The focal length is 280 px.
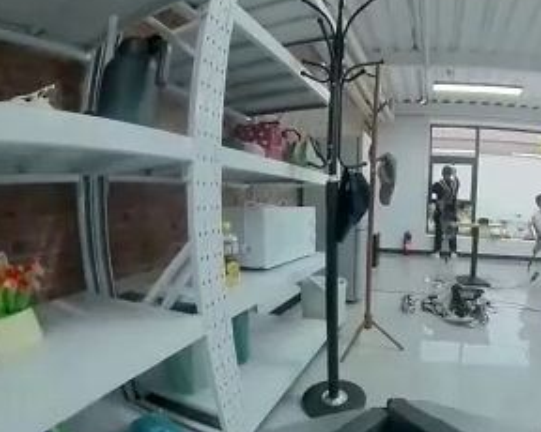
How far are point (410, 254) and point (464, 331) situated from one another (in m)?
3.032

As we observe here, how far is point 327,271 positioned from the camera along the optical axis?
108.0 cm

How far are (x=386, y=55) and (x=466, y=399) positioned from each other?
3.744 m

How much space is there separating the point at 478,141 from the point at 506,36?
219.7 cm

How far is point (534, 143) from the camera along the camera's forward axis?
343.4 cm

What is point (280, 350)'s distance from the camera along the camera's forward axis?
4.290 ft

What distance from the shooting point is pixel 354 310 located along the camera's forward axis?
2195 mm

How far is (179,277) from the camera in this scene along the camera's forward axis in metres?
0.834

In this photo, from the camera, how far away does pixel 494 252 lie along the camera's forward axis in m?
3.774

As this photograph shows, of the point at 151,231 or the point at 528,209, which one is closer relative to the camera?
the point at 151,231

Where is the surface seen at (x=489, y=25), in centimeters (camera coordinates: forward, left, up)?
(212.9, -197.7, 212.8)

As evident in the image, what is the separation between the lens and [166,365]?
1.033m

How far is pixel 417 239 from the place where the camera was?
171.00 inches

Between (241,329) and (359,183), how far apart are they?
0.774 m

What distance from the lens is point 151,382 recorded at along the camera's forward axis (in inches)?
44.61

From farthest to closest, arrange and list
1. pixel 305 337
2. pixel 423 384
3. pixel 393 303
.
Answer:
pixel 393 303
pixel 305 337
pixel 423 384

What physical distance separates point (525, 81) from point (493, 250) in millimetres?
2835

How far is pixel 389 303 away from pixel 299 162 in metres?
1.646

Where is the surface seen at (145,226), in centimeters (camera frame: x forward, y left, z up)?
(134.5, 56.5, -3.4)

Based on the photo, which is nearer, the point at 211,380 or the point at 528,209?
the point at 211,380

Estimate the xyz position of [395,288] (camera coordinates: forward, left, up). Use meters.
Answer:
(2.722, -1.293, -0.758)

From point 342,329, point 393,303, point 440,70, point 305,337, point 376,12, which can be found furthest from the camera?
point 440,70
